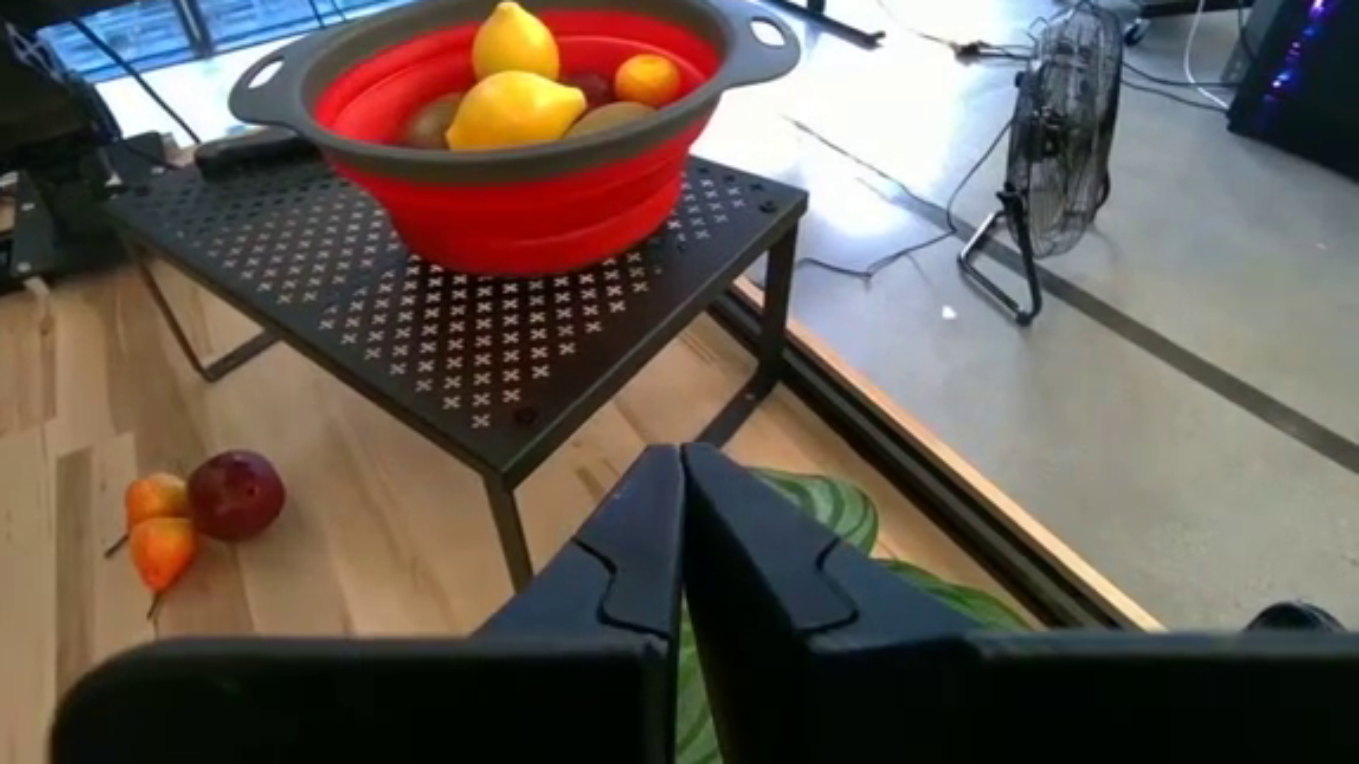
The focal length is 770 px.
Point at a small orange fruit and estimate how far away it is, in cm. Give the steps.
Position in the image: (645, 81)
Endpoints: (615, 72), (678, 86)
Span in the image = √((678 − 615)² + (86 − 72)²) = 65 px
Actual span ≈ 3.1 cm
Distance = focal length × actual span / span in the image = 770 × 3.1 / 65 = 36.7 cm
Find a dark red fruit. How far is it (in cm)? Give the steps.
Position in the image: (235, 490)
Endpoints: (192, 517), (278, 473)
Span in the image = √((278 − 192)² + (517 − 473)²) = 97 px
Actual span ≈ 4.7 cm
Distance = focal length × actual span / span in the image = 770 × 4.7 / 97 = 37.3 cm
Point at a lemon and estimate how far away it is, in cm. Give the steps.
Position in the image: (519, 109)
Endpoints: (458, 112), (586, 104)
Span in the image = √((586 − 458)² + (112 − 104)²) = 128 px
Actual span ≈ 5.7 cm
Distance = focal length × actual span / span in the image = 770 × 5.7 / 128 = 34.3 cm
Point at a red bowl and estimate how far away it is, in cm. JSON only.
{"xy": [536, 209], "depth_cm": 28.7}
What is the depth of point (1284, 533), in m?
1.295
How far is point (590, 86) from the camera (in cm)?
38.2
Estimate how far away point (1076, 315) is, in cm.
173.9
